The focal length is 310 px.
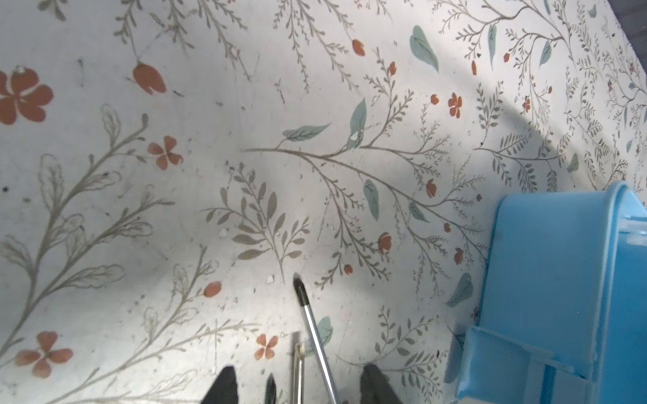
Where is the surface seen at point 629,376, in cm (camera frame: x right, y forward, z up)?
(25.2, 28.3, -13.6)

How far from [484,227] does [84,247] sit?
0.851 ft

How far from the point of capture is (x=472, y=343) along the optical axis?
0.23m

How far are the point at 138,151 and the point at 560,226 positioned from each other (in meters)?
0.26

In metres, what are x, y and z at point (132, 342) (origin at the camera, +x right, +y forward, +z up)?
(-0.073, 0.113, -0.050)

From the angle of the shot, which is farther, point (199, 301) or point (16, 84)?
point (199, 301)

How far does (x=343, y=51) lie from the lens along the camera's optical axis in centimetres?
17.1

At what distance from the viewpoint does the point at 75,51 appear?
0.10 meters

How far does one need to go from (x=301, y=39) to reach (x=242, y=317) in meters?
0.13

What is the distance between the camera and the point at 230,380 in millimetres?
84

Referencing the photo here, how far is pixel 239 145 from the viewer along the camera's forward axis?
137 millimetres

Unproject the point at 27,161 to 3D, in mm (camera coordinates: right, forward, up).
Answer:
(-96, 94, 12)

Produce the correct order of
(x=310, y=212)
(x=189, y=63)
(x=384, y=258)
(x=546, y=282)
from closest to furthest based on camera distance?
(x=189, y=63) < (x=310, y=212) < (x=384, y=258) < (x=546, y=282)

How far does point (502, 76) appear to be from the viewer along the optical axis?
0.27 m

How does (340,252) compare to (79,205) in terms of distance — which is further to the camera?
(340,252)

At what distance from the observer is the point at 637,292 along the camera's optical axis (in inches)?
11.34

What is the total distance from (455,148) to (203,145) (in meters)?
0.18

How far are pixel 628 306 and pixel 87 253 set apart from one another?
39.5 cm

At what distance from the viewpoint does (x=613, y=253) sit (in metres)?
0.20

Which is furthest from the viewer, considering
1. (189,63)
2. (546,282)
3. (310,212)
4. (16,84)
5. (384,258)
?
(546,282)

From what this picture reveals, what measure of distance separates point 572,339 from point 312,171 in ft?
0.61

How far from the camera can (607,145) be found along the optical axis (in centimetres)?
42.3

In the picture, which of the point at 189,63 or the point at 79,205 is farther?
the point at 189,63
